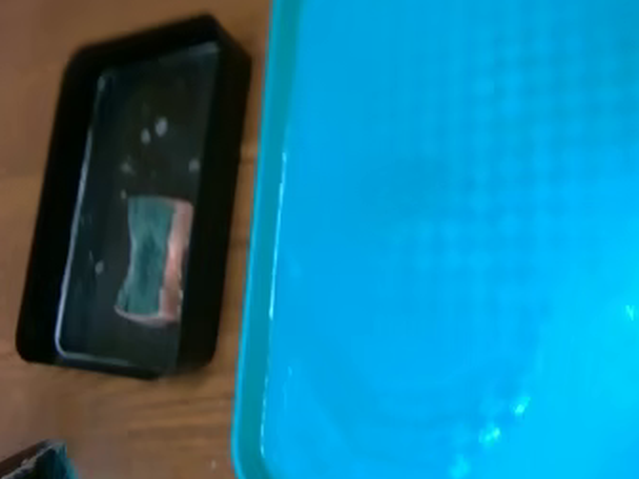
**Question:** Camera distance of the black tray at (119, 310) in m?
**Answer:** About 0.480 metres

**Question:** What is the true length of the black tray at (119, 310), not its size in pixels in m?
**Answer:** About 0.273 metres

